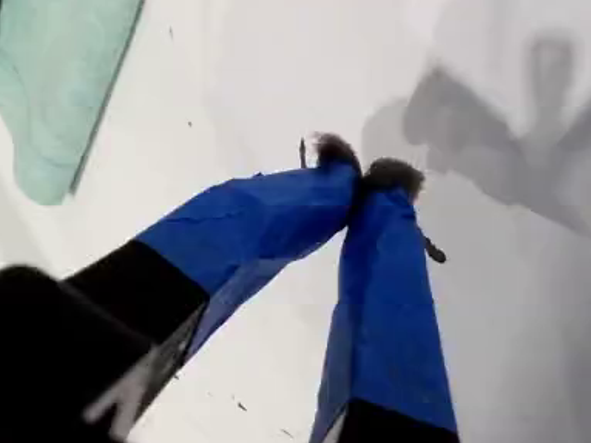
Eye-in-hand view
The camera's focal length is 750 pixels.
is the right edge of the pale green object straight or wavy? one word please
straight

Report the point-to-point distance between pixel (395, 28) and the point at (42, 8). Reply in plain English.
The point at (42, 8) lies at a distance from pixel (395, 28) of about 154 millimetres.

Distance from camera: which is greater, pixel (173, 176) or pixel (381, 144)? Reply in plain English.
Of pixel (173, 176) and pixel (381, 144), the more remote from the camera is pixel (173, 176).

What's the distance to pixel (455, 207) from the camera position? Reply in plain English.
The range from the camera to pixel (455, 207) is 189 millimetres.

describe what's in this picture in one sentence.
two gripper fingers wrapped in blue tape with dark fuzzy tips meet over a white surface with small dark specks, and part of a pale green object shows in the upper left corner.

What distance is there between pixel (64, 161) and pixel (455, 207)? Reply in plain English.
A straight line from pixel (64, 161) to pixel (455, 207) would be 179 millimetres long.

